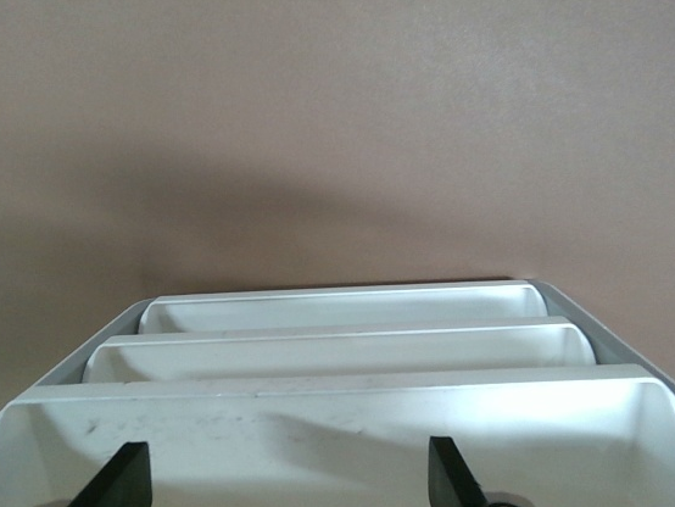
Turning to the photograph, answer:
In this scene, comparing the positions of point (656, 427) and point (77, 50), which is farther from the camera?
point (77, 50)

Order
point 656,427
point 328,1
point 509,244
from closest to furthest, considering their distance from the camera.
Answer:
point 656,427, point 328,1, point 509,244

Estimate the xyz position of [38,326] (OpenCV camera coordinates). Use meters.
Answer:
(-0.223, 0.054, 0.339)

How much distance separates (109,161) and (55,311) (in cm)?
12.1

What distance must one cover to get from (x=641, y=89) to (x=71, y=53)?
34.4 cm

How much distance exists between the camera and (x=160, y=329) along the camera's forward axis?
307mm

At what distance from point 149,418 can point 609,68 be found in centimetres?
30.9

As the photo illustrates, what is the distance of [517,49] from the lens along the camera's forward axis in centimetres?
28.3

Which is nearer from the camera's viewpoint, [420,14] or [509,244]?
[420,14]

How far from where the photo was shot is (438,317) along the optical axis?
304 mm

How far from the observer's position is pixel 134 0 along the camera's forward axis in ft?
0.913

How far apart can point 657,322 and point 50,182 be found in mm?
422

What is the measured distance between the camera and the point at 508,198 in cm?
30.6

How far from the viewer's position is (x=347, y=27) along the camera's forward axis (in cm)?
28.1

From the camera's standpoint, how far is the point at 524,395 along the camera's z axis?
0.172 metres

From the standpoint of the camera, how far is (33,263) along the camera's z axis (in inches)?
12.82

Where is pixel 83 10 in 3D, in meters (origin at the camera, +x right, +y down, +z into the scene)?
(-0.152, -0.145, 0.280)

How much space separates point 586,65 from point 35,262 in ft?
1.248

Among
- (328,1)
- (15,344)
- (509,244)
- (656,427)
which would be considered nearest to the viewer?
(656,427)

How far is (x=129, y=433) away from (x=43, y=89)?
0.230m

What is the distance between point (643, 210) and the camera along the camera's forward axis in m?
0.307

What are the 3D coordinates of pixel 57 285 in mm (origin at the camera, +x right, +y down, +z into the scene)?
(-201, 23, 330)
